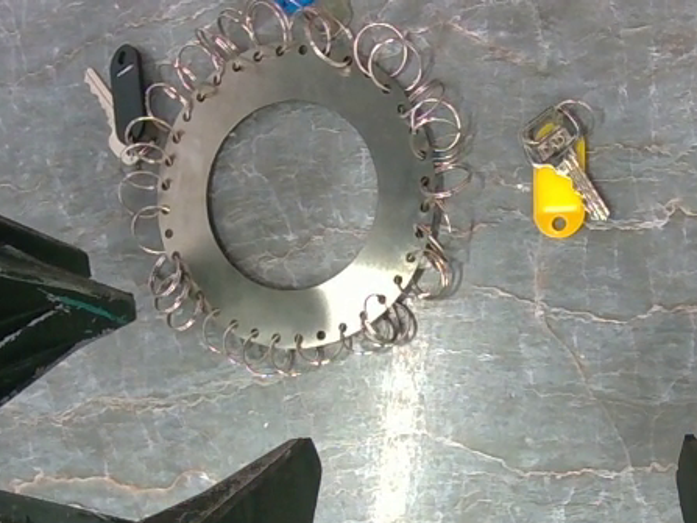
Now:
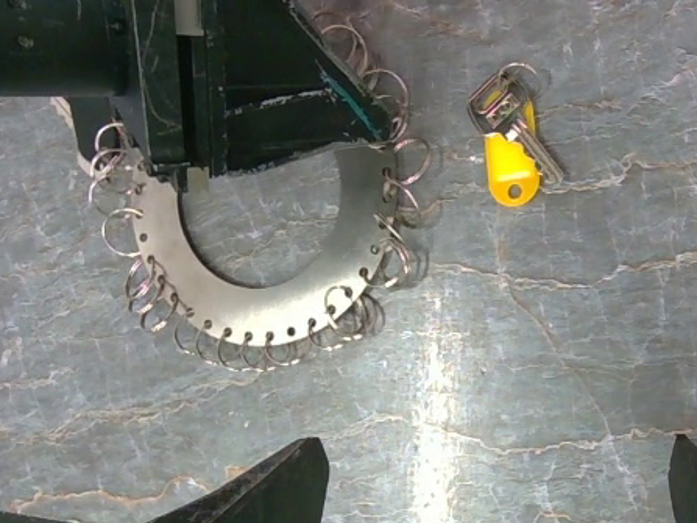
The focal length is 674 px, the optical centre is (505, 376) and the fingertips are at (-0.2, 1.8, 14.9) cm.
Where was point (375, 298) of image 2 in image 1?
[409, 308]
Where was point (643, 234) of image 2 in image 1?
[679, 278]
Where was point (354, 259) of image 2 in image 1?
[389, 267]
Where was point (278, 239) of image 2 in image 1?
[314, 244]
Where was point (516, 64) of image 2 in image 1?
[572, 101]
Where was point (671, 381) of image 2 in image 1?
[693, 420]
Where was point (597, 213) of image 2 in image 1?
[638, 253]
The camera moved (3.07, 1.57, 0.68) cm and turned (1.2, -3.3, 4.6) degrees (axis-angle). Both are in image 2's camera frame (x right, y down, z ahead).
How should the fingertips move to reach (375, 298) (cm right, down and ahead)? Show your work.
Same point in image 1: (409, 308)
Lens distortion: small
Without the rotation = (409, 308) rotated by (-1.2, 3.3, -4.6) degrees = (444, 329)
Disparity in x = 444 - 375 = 69 px
Pixels from centre = 444 - 505 = -61 px
Depth = (focal length * move right - pixels from centre * move ahead) / disparity = (674 * 3.07 - (-61) * 0.68) / 69 = (2069.18 - (-41.48)) / 69 = 2110.66 / 69 = 30.6 cm
Right of the camera = (x - centre x) * depth / focal length = (375 - 505) * 30.6 / 674 = -5.9 cm
Down from the camera = (y - centre y) * depth / focal length = (298 - 376) * 30.6 / 674 = -3.5 cm
Offset = (right, down, depth) - fingertips = (-5.9, -3.5, 30.6) - (-0.2, 1.8, 14.9) = (-5.7, -5.3, 15.7) cm
Would the fingertips close on that exact spot? no
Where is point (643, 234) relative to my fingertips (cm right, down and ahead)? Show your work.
Same point in image 1: (679, 278)
Lens distortion: small
Without the rotation = (679, 278) rotated by (-1.2, 3.3, -4.6) degrees = (712, 276)
Disparity in x = 712 - 643 = 69 px
Pixels from centre = 712 - 505 = 207 px
Depth = (focal length * move right - pixels from centre * move ahead) / disparity = (674 * 3.07 - 207 * 0.68) / 69 = (2069.18 - 140.76) / 69 = 1928.42 / 69 = 27.9 cm
Right of the camera = (x - centre x) * depth / focal length = (643 - 505) * 27.9 / 674 = 5.7 cm
Down from the camera = (y - centre y) * depth / focal length = (234 - 376) * 27.9 / 674 = -5.9 cm
Offset = (right, down, depth) - fingertips = (5.7, -5.9, 27.9) - (-0.2, 1.8, 14.9) = (5.9, -7.7, 13.0) cm
Would the fingertips close on that exact spot? no
